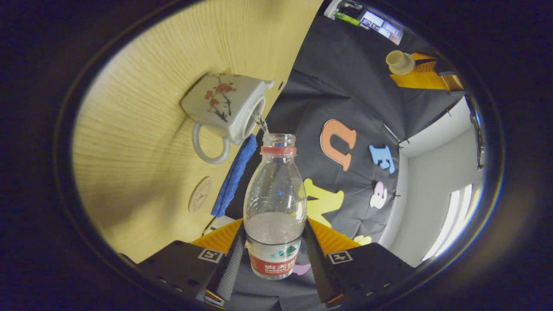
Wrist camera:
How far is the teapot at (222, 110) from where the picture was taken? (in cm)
about 8.9 cm
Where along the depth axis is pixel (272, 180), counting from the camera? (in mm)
about 106 mm
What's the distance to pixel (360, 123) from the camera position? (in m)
about 0.978 m
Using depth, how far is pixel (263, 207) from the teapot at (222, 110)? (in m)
about 0.088 m
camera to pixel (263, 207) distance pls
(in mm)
about 101 mm
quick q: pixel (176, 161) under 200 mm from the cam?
yes
